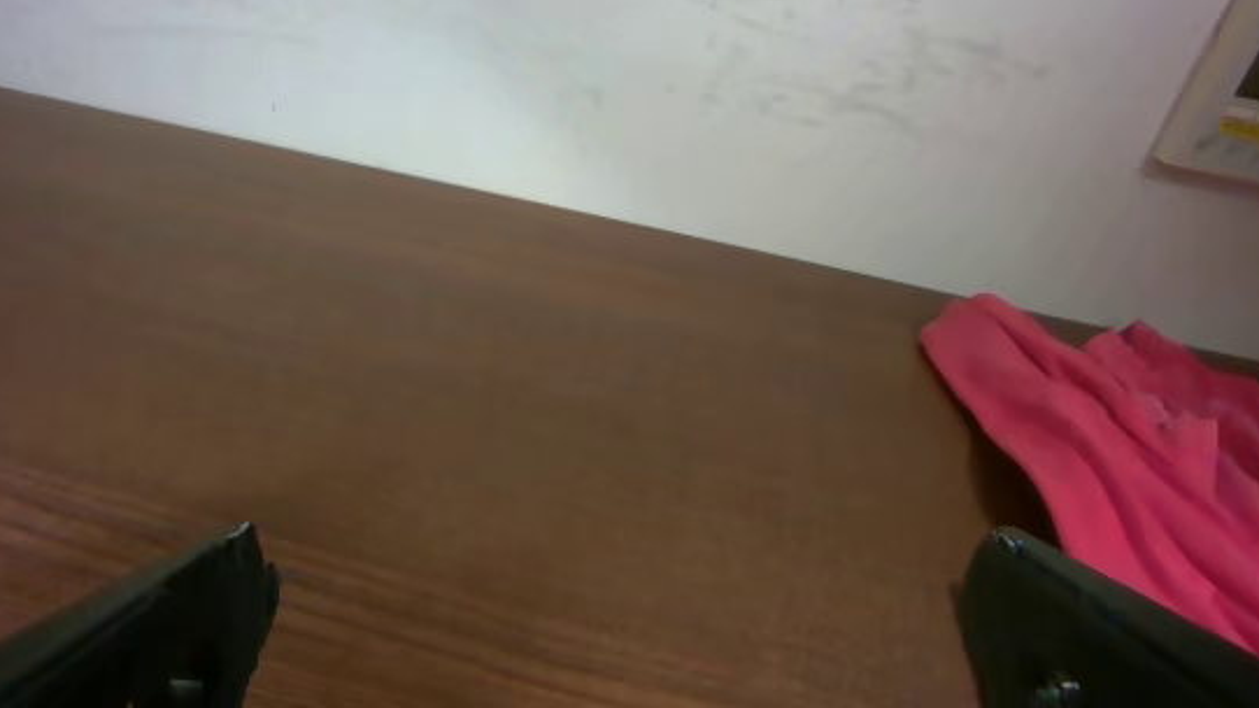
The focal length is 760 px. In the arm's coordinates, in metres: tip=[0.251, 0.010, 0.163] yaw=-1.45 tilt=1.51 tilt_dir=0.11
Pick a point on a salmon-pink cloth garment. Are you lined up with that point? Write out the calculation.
Salmon-pink cloth garment: pixel (1206, 497)
Going straight down, the gripper lands: below the picture
Error right in the picture ~ 0.320 m
Error up in the picture ~ 0.213 m
Picture right, in the arm's axes = (cos(yaw), sin(yaw)) = (cos(-1.45), sin(-1.45)) = (0.121, -0.993)
Picture up, in the arm's axes = (-sin(yaw), cos(yaw)) = (0.993, 0.121)
Move = error right * picture right + error up * picture up = 0.320 * (0.121, -0.993) + 0.213 * (0.993, 0.121) = (0.250, -0.292) m
Goal = tip + move = (0.251, 0.010) + (0.250, -0.292) = (0.501, -0.282) m
Distance to move = sqrt(0.250**2 + (-0.292)**2) = 0.384 m
Lined up (within 0.02 m)? 0.384 >= 0.02, so no
